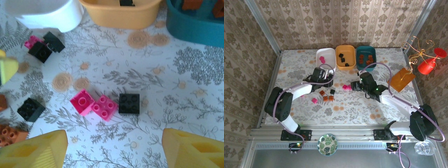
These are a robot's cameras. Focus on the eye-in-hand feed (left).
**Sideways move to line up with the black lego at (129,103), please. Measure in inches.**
Right by 1 inch.

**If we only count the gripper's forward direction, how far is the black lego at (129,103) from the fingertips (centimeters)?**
~11 centimeters.

